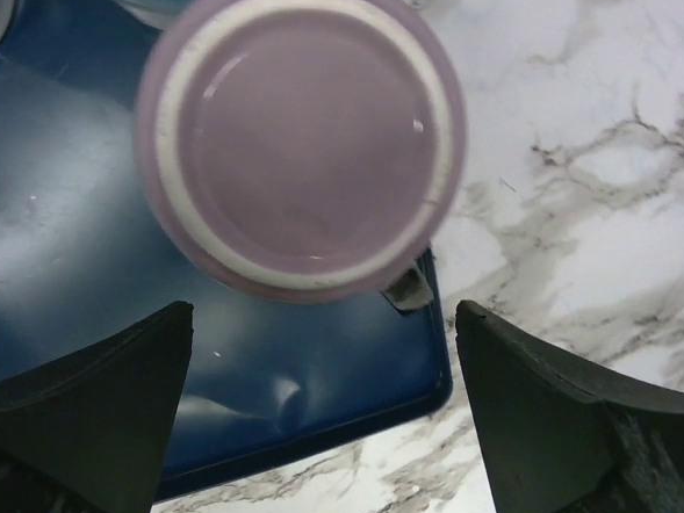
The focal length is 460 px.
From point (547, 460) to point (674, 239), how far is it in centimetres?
21.5

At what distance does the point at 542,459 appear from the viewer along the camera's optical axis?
0.084 meters

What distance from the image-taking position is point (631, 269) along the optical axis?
0.789 feet

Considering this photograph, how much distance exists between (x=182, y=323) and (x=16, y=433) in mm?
71

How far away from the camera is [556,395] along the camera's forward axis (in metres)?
0.078

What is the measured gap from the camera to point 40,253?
184mm

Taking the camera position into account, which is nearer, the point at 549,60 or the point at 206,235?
the point at 206,235

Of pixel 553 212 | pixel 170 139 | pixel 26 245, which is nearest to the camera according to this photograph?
pixel 170 139

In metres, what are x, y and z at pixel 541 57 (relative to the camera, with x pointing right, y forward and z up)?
(0.088, 0.199, 0.088)

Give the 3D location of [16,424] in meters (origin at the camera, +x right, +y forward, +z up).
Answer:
(-0.049, 0.068, -0.025)

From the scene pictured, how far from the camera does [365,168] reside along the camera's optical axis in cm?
11.2

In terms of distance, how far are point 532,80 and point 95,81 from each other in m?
0.182

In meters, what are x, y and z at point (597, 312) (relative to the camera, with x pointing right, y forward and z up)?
(0.138, 0.245, -0.030)

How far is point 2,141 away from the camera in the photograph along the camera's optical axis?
0.562ft

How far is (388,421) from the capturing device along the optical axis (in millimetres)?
231

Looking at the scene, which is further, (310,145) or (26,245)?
(26,245)

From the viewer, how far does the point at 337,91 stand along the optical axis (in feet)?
0.348

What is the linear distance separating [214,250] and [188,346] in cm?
5.1

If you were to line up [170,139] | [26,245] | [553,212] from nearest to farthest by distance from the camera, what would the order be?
[170,139] → [26,245] → [553,212]

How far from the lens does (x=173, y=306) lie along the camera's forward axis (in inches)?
5.41

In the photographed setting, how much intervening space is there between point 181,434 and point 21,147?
143 mm

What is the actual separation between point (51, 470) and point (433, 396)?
0.612ft

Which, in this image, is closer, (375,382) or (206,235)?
(206,235)
